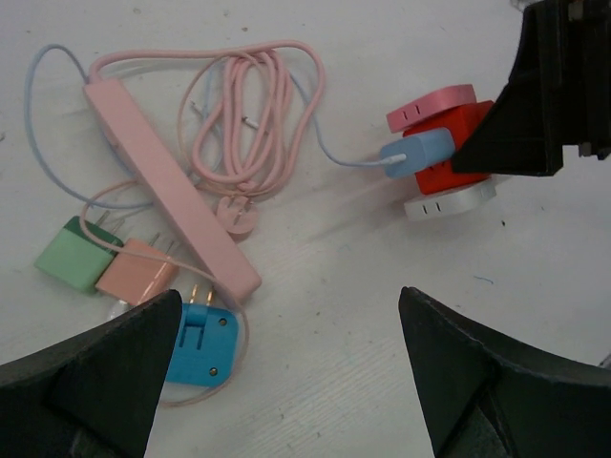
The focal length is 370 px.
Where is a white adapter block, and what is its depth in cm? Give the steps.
Location: (456, 200)
Endpoints: (406, 213), (494, 191)
Size in the image = sqrt((494 - 406)^2 + (213 - 191)^2) = 91 px
True size: about 7.2 cm
Distance from the camera = focal length * true size / size in the image = 370 * 7.2 / 91 = 29.3 cm
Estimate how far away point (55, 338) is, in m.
0.259
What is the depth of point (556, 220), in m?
0.435
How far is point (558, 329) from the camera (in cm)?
38.2
